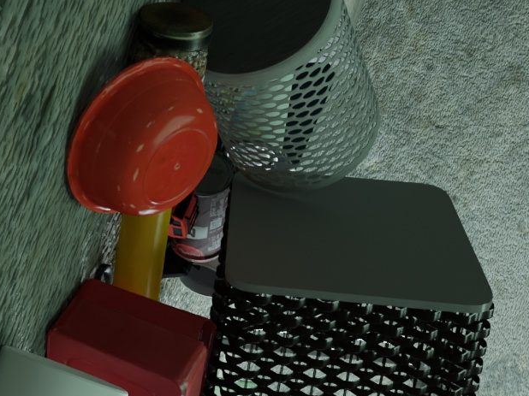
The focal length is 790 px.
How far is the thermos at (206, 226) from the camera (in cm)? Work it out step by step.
Edge pixels: (215, 156), (194, 292)
True span parallel to the image plane ≈ 18.8 cm
Span in pixels = √((215 - 194)² + (292 - 156)²) = 138 px
Depth = focal length · true span / span in pixels = 790 · 18.8 / 138 = 107.6 cm
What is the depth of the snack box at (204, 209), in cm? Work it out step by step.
Edge pixels: (216, 152), (197, 264)
True span parallel to the image plane ≈ 12.7 cm
Span in pixels = √((216 - 197)² + (264 - 152)²) = 114 px
Depth = focal length · true span / span in pixels = 790 · 12.7 / 114 = 88.0 cm
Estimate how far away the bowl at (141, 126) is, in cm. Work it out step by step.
Edge pixels: (148, 59), (147, 216)
True span parallel to the image plane ≈ 11.3 cm
Span in pixels = √((148 - 147)² + (216 - 59)²) = 157 px
Depth = focal length · true span / span in pixels = 790 · 11.3 / 157 = 56.9 cm
